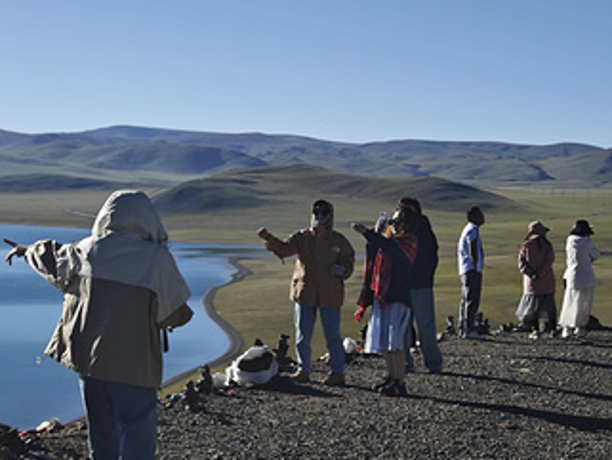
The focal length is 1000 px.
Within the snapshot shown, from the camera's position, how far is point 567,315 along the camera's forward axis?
15.3 meters

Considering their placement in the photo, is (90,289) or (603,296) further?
(603,296)

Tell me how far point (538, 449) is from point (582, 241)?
7264mm

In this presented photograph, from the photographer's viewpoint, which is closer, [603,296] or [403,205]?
[403,205]

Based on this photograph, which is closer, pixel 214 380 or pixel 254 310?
pixel 214 380

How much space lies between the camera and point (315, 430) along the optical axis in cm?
866

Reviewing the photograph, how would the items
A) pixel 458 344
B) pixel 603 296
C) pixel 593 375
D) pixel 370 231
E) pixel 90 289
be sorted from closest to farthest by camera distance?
pixel 90 289 < pixel 370 231 < pixel 593 375 < pixel 458 344 < pixel 603 296

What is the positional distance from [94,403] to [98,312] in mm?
500

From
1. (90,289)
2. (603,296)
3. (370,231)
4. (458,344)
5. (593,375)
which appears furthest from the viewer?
(603,296)

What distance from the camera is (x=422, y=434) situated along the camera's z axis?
28.1ft

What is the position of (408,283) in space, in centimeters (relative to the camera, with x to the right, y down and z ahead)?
(103, 54, 1002)

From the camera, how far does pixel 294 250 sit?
10.0m

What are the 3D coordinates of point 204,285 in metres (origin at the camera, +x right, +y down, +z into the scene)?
(-4.24, 2.32, 41.78)

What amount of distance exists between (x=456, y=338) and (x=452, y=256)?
44113mm

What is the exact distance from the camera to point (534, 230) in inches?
571

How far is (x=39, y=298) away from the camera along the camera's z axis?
3834 cm

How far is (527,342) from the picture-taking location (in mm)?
14660

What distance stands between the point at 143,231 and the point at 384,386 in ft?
17.9

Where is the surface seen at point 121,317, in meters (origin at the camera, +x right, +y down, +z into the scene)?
(-0.97, 0.46, 5.23)

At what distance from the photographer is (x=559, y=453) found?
26.3 ft

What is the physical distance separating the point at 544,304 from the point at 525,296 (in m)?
0.37

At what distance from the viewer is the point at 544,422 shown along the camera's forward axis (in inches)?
361

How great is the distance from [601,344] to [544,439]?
21.3 ft
